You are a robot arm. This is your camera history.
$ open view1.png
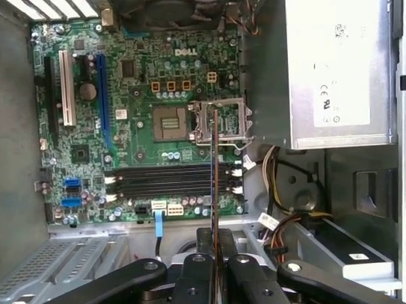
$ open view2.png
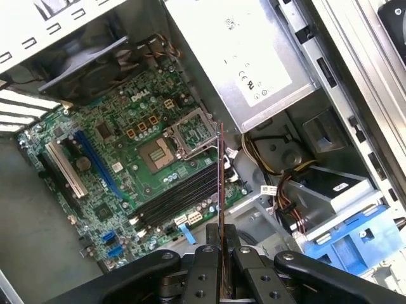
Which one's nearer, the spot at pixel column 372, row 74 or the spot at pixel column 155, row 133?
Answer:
The spot at pixel column 372, row 74.
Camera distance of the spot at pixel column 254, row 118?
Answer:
21.7 centimetres.
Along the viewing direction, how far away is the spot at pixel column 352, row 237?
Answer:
21.4 centimetres.
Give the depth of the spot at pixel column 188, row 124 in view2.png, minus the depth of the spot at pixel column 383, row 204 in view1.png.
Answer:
12.4 centimetres.
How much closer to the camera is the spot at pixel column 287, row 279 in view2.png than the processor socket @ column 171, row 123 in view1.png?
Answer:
25.5 centimetres.
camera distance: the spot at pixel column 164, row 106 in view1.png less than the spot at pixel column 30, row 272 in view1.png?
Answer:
Nope.
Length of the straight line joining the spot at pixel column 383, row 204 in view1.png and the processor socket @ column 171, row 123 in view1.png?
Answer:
22.9 centimetres.
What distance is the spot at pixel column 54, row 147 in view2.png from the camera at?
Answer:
34.0 centimetres.
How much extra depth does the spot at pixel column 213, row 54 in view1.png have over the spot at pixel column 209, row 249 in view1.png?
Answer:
21.7 centimetres.
